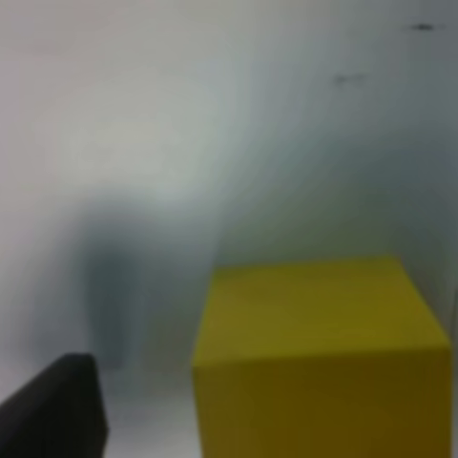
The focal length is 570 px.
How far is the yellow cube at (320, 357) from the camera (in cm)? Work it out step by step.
Actual size ≈ 3.8 cm
Endpoints: (193, 357), (452, 357)
Size in pixels = 452 − 193 = 259 px
Distance from the camera = focal length × actual size ÷ size in pixels = 570 × 3.8 ÷ 259 = 8.4 cm
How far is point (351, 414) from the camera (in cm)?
8.5
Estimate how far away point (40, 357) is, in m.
0.12
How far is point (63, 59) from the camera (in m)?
0.10
